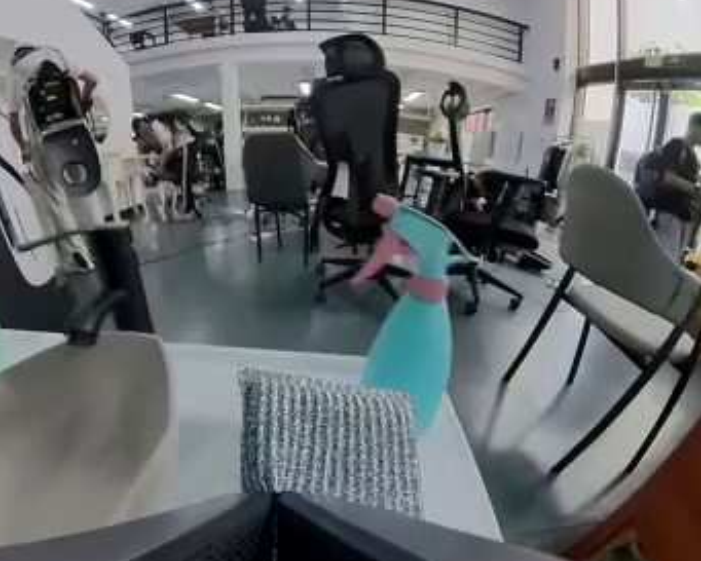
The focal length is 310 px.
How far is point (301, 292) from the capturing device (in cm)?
169.7

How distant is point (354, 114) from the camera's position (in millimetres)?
1274

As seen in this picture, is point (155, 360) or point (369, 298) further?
point (369, 298)

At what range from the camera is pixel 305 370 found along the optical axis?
1.136 feet

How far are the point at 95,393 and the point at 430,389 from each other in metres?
0.323

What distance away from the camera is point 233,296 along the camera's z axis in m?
1.580

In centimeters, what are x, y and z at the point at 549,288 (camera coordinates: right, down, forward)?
(151.9, 1.8, 228.7)

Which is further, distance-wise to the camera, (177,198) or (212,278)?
(177,198)

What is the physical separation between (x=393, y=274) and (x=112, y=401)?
1.638 m

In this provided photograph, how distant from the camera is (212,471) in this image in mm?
217

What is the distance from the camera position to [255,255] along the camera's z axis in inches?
86.86

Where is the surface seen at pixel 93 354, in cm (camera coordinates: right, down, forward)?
(-25.2, 6.6, 23.4)

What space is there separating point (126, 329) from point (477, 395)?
44.81 inches

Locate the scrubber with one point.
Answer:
(327, 432)

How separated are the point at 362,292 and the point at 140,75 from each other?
6.023 m

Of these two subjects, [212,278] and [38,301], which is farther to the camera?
[212,278]

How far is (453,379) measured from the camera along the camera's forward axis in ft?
3.774

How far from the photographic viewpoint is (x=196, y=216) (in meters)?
3.262
